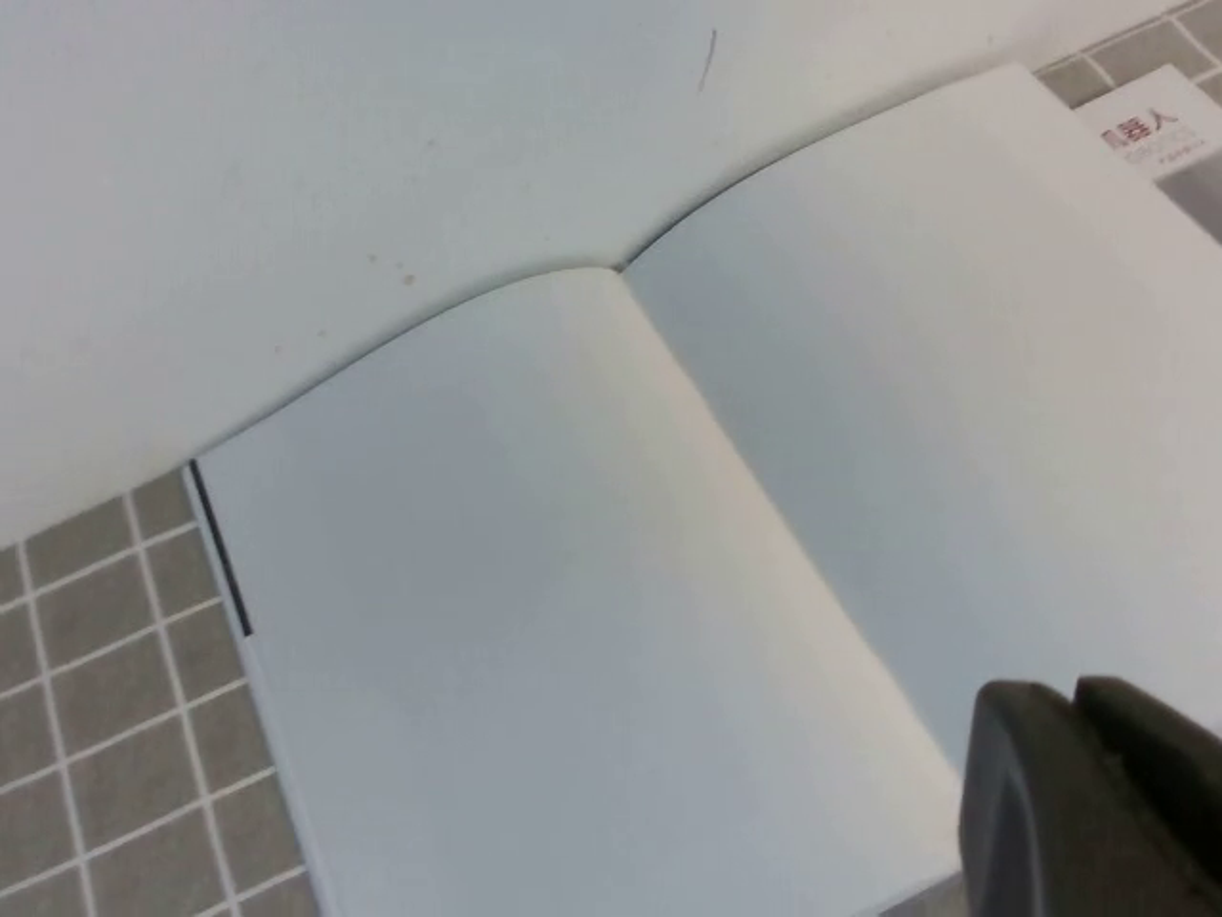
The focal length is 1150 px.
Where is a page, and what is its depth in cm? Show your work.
Location: (566, 682)
Opposite edges: (308, 827), (789, 533)
Apparent size = sqrt((789 - 308)^2 + (827 - 533)^2) = 564 px
True size: about 21.2 cm
Depth = focal length * true size / apparent size = 1150 * 21.2 / 564 = 43.2 cm
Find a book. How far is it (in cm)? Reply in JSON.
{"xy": [634, 577], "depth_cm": 44.7}
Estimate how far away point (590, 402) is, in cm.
49.3
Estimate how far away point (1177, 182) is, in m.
0.537
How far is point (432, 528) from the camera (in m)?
0.475
